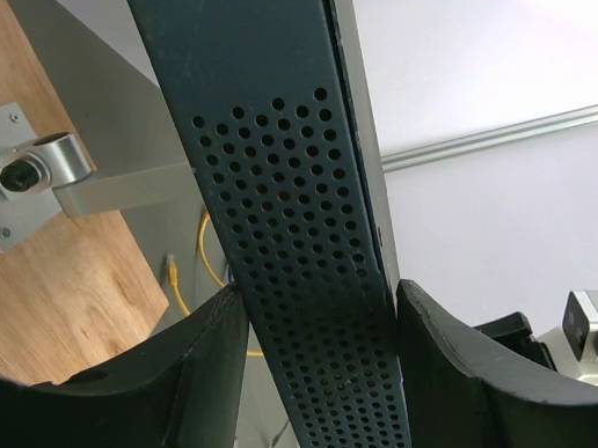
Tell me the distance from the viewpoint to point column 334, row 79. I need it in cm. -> 9.8 centimetres
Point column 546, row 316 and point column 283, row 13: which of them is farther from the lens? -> point column 546, row 316
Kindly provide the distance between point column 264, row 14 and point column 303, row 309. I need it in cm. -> 7.8 centimetres
